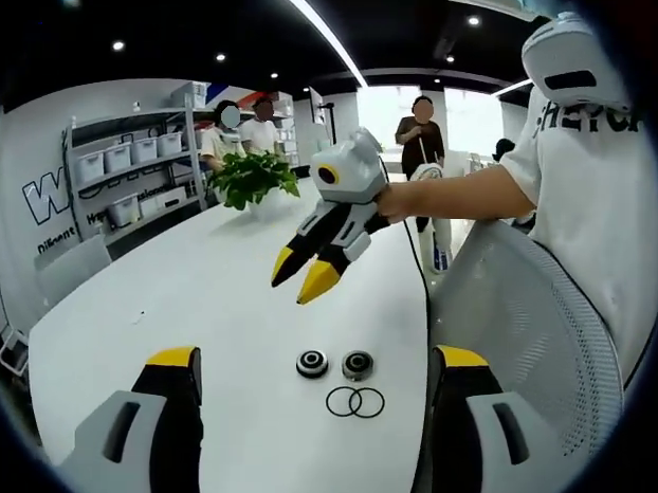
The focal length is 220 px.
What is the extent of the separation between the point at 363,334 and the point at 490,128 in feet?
20.73

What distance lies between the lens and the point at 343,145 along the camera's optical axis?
0.760ft

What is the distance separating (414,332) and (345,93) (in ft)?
20.12

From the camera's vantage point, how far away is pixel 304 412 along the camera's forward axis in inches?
8.48

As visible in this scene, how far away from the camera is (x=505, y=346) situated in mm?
168

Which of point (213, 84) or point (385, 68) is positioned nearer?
point (213, 84)

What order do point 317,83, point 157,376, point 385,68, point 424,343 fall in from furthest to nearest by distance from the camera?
point 317,83
point 385,68
point 424,343
point 157,376

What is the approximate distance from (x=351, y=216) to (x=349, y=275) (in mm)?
255

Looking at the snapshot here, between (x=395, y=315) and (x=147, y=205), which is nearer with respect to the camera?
(x=395, y=315)

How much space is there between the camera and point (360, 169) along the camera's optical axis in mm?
228

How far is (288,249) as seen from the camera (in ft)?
0.86

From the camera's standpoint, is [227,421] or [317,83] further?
[317,83]

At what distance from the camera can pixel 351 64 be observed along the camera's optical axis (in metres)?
3.02

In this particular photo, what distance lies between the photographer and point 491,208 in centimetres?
26.6

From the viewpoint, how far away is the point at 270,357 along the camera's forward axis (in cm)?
29.9

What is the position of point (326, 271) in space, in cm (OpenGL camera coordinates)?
(-0.3, -2.5, -22.1)

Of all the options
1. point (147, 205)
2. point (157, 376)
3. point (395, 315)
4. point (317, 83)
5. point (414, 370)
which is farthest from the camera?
point (317, 83)

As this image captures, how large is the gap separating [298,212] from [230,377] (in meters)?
0.77

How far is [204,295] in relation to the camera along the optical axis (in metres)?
0.45

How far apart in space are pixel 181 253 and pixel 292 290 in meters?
0.52

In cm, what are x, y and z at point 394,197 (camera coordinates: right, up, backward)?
(8.7, 6.6, -28.5)

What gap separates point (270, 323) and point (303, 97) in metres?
6.13

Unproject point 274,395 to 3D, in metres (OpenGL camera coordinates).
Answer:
(-0.070, -0.193, -0.238)
